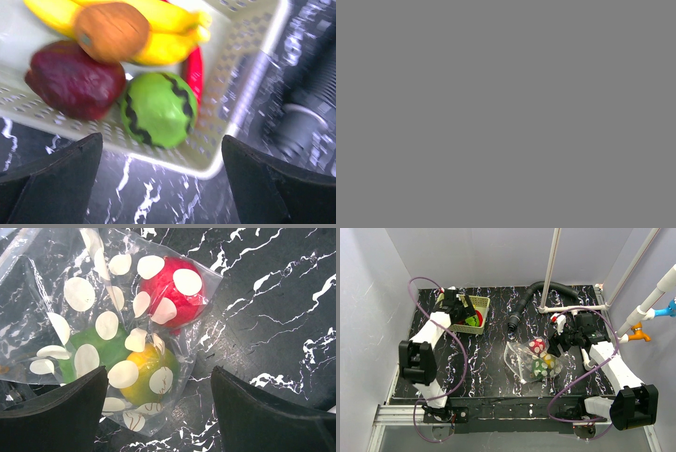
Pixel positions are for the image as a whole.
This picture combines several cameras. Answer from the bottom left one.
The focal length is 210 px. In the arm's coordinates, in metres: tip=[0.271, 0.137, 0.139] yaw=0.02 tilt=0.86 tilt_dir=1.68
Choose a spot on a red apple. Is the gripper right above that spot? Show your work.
Red apple: pixel (171, 287)
Where the gripper would land: (164, 361)
Error right in the picture ≈ 0.007 m
Error up in the picture ≈ 0.071 m
Picture right, in the arm's axes = (cos(yaw), sin(yaw)) = (cos(0.02), sin(0.02)) = (1.000, 0.020)
Picture up, in the arm's axes = (-sin(yaw), cos(yaw)) = (-0.020, 1.000)
Move = error right × picture right + error up × picture up = 0.007 × (1.000, 0.020) + 0.071 × (-0.020, 1.000) = (0.006, 0.071) m
Target = tip + move = (0.271, 0.137) + (0.006, 0.071) = (0.277, 0.208) m
Length of the move = √(0.006² + 0.071²) = 0.071 m
Lined up (within 0.02 m)? 0.071 ≥ 0.02, so no
